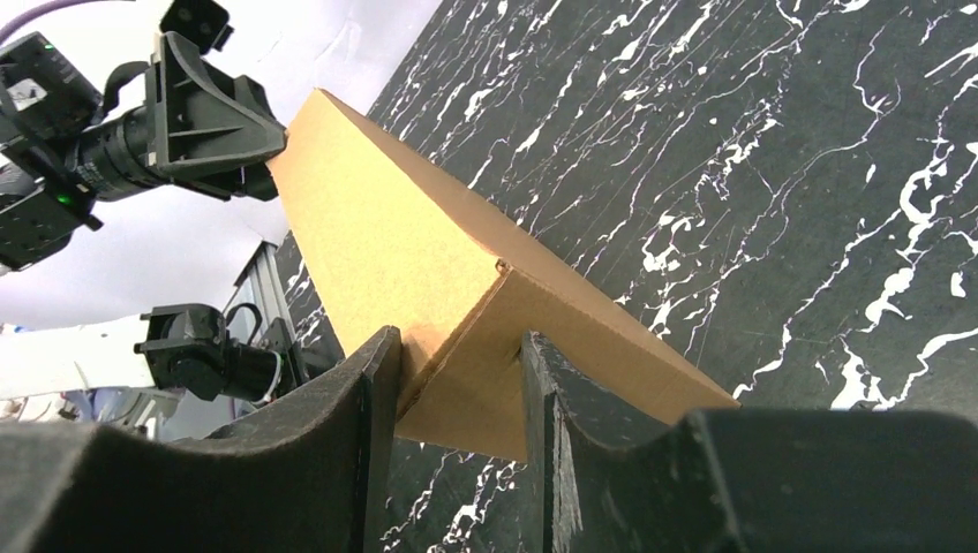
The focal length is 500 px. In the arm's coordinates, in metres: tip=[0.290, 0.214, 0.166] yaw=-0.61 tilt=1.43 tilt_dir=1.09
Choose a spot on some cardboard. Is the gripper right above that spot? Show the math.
Cardboard: at (422, 262)
Going straight down, the gripper lands at: (463, 340)
Error right in the image ≈ -0.010 m
Error up in the image ≈ 0.028 m
Image right, in the arm's axes = (cos(yaw), sin(yaw)) = (cos(-0.61), sin(-0.61)) = (0.820, -0.573)
Image up, in the arm's axes = (-sin(yaw), cos(yaw)) = (0.573, 0.820)
Move = error right × image right + error up × image up = -0.010 × (0.820, -0.573) + 0.028 × (0.573, 0.820) = (0.008, 0.029) m
Target = tip + move = (0.290, 0.214) + (0.008, 0.029) = (0.298, 0.243) m
Distance to move = √(0.008² + 0.029²) = 0.030 m
Lined up (within 0.02 m)? 0.030 ≥ 0.02, so no
